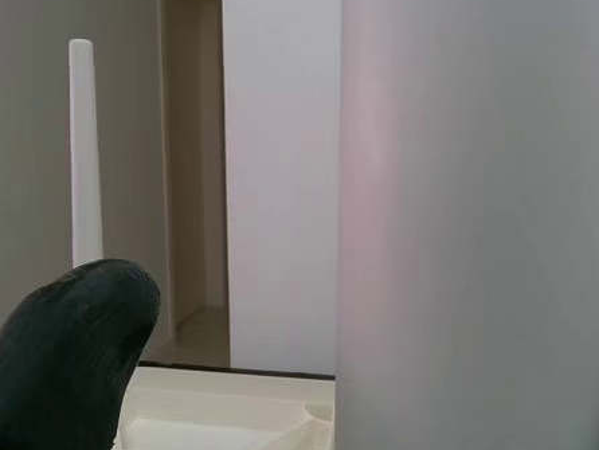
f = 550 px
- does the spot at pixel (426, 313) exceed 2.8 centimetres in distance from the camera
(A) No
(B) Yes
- (B) Yes
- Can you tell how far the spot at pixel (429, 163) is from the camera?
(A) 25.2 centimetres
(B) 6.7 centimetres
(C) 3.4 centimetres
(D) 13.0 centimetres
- (B) 6.7 centimetres
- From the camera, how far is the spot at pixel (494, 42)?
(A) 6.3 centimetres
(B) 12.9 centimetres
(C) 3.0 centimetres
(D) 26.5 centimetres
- (A) 6.3 centimetres
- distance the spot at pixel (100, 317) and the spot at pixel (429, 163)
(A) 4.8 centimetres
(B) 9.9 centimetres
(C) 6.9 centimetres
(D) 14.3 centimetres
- (A) 4.8 centimetres
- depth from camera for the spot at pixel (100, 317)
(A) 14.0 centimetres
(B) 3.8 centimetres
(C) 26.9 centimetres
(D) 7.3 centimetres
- (D) 7.3 centimetres
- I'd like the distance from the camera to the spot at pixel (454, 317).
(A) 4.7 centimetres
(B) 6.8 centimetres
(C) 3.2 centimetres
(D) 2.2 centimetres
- (B) 6.8 centimetres
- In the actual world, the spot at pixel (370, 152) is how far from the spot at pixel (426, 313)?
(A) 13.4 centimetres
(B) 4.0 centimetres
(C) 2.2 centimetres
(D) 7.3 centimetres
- (C) 2.2 centimetres
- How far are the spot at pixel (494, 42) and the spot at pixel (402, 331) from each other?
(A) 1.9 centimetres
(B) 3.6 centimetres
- (B) 3.6 centimetres
